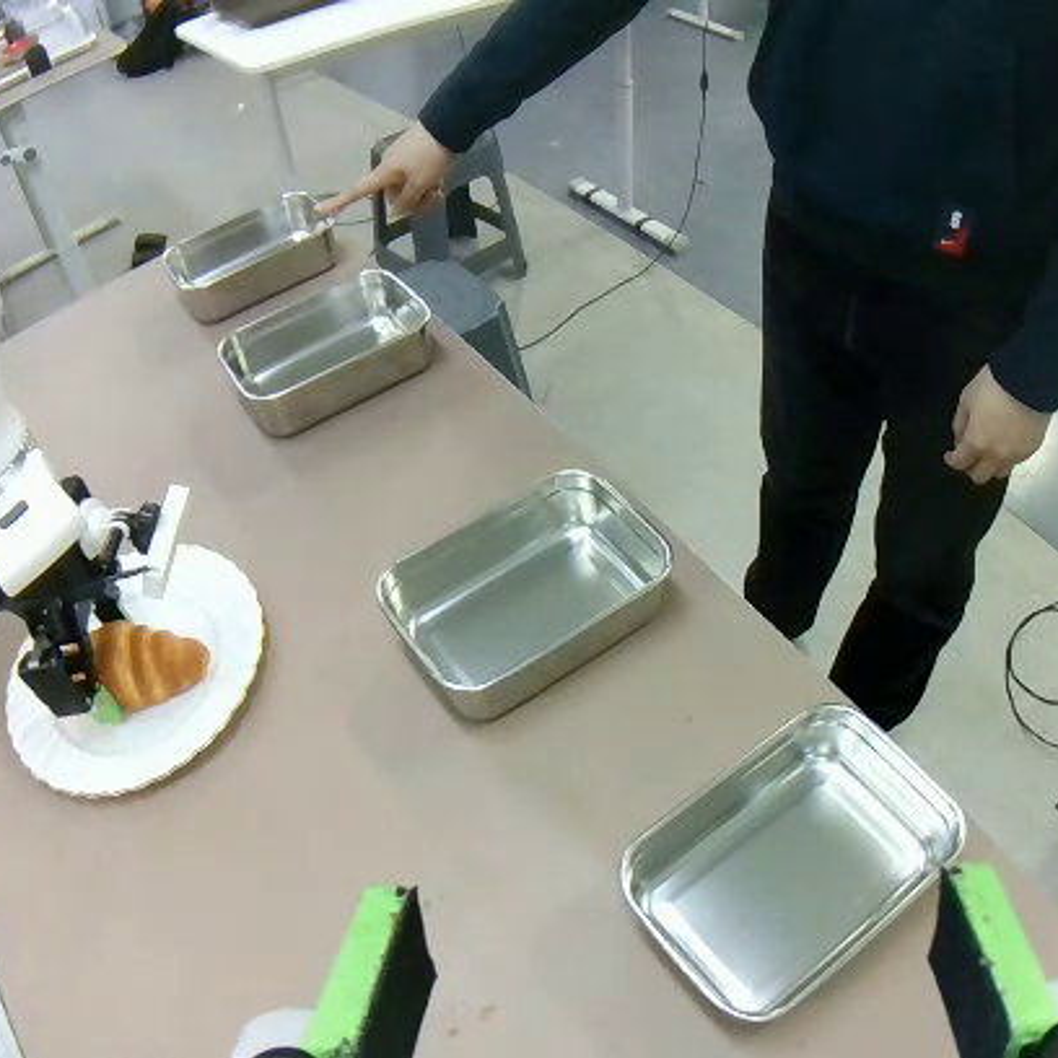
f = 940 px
The grey stool at (460,219) doesn't move. Which direction in the frame, up or down, does the white plate at (86,758) have to travel to reach it?
up

For moving the white plate at (86,758) to the container at (553,576), state the direction in the image: up or down.
up

Taking the container at (553,576) as the reference point, is the white plate at (86,758) to the right or to the left in the picture?
left

